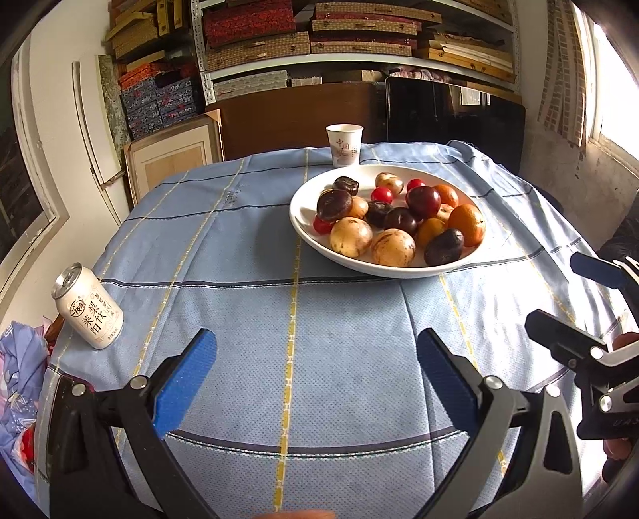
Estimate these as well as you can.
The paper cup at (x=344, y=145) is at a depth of forty-three centimetres.
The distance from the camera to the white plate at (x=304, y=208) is thirty-two centimetres.
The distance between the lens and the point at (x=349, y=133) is forty-one centimetres.
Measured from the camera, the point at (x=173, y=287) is twenty-six centimetres away.
